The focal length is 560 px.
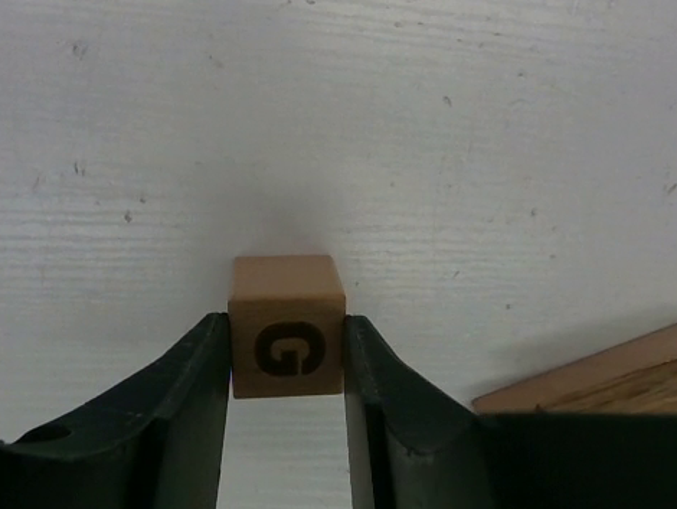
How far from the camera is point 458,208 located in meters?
0.17

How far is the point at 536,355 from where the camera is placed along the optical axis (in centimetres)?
19.2

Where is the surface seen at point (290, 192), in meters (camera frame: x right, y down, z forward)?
(-0.014, -0.018, 0.161)

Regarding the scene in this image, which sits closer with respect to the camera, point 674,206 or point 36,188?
point 36,188

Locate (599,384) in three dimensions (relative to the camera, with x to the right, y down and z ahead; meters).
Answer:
(0.085, 0.042, 0.184)

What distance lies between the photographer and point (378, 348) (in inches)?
4.51

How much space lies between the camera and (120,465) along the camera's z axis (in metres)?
0.07

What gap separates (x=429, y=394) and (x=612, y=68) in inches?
4.78

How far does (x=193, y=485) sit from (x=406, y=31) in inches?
4.80

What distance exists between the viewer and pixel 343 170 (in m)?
0.16

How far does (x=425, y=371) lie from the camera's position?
0.616ft

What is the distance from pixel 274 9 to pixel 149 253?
0.08 m

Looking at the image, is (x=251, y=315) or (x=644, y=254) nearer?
(x=251, y=315)

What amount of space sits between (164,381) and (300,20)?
0.324ft

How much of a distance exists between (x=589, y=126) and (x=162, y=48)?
12.2 cm

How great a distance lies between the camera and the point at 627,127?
6.63 inches

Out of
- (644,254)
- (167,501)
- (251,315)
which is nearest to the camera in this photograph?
(167,501)

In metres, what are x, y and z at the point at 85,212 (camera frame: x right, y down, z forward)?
(-0.071, -0.012, 0.155)

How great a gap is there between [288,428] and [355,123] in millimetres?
102

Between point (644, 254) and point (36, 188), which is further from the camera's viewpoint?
point (644, 254)

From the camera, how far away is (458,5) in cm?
15.0

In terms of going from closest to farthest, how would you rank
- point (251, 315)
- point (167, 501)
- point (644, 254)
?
point (167, 501)
point (251, 315)
point (644, 254)

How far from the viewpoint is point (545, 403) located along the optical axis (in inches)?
7.33
